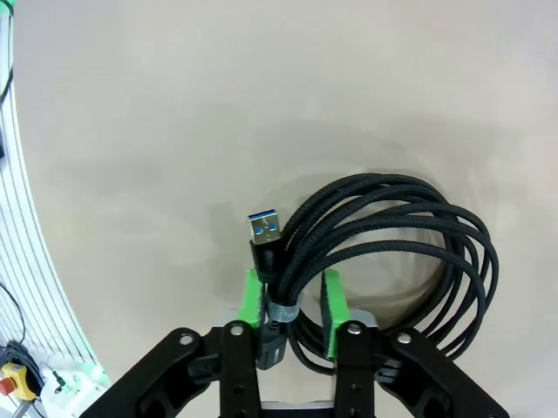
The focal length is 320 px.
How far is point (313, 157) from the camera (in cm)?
16.0
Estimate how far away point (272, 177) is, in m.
0.165
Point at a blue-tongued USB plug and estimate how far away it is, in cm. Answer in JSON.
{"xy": [264, 228], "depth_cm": 13.4}
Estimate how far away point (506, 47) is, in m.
0.126
